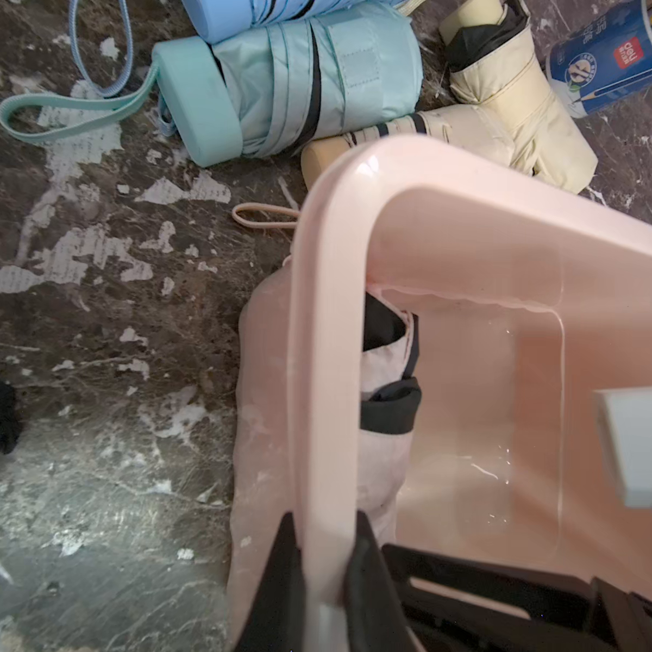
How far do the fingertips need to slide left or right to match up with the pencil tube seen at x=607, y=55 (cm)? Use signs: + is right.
+21.8
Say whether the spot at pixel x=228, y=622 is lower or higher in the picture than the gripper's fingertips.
lower
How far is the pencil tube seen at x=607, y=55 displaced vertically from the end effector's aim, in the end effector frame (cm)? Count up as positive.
+13.5
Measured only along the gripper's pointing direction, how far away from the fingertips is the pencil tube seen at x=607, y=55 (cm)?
27.6
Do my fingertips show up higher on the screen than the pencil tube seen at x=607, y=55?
no
